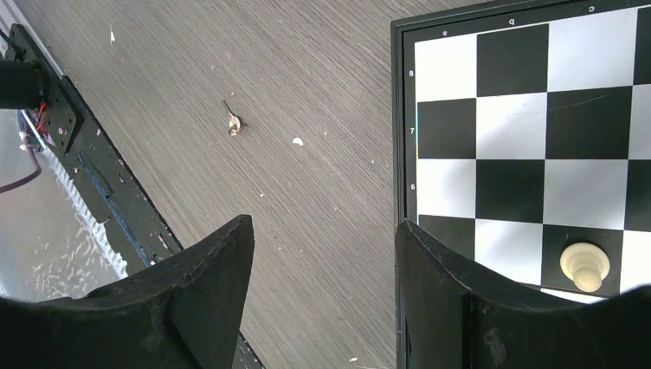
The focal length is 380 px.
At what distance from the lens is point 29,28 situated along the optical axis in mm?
522

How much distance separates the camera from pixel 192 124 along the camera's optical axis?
37.2 centimetres

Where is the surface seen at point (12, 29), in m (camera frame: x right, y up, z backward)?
(-0.437, 0.216, -0.525)

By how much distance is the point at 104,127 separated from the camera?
45.6 cm

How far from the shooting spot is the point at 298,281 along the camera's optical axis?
12.91 inches

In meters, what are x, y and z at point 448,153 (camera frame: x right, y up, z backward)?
(0.075, 0.019, -0.225)

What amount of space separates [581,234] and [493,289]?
5.99 inches

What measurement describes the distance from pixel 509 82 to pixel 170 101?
0.32 m

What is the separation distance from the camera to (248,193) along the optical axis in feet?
1.13

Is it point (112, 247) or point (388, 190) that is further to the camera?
point (112, 247)

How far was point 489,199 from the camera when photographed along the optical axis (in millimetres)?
216

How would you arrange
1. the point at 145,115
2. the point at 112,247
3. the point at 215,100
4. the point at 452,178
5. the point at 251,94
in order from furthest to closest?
1. the point at 112,247
2. the point at 145,115
3. the point at 215,100
4. the point at 251,94
5. the point at 452,178

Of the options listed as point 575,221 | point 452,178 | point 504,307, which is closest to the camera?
point 504,307

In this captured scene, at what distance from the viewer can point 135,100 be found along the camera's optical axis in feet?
1.36

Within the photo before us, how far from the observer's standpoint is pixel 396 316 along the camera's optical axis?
257mm

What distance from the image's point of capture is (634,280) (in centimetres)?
18.4

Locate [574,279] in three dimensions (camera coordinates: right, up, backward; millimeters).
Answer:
(119, -45, -175)

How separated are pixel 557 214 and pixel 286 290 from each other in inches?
8.89

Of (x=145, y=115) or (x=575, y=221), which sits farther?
(x=145, y=115)

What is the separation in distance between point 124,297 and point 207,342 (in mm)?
30

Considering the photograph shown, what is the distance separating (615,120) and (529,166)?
44 millimetres

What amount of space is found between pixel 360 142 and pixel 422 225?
7.8 cm

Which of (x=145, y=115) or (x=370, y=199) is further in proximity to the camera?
(x=145, y=115)
